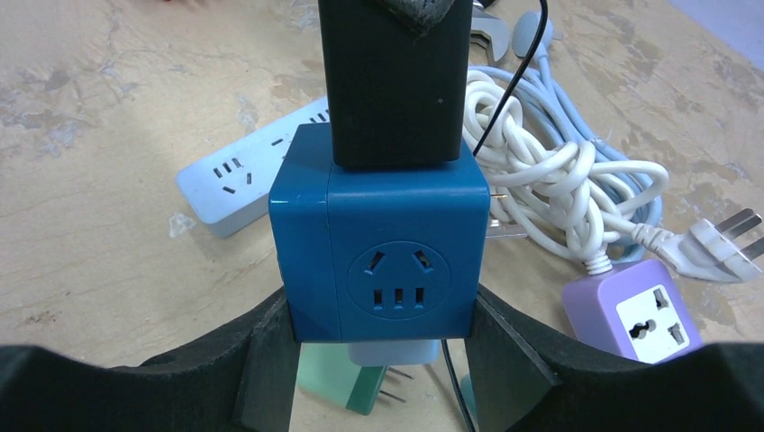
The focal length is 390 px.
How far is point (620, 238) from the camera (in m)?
0.24
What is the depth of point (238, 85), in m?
0.30
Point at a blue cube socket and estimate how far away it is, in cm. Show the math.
Position in the image: (380, 231)
Edge pixels: (273, 233), (485, 233)
Span in pixels = 485 - 273 = 212 px
Physical span ~ 5.6 cm
Distance from the camera = focal length * physical span / span in pixels = 390 * 5.6 / 212 = 10.3 cm
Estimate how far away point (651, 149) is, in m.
0.33
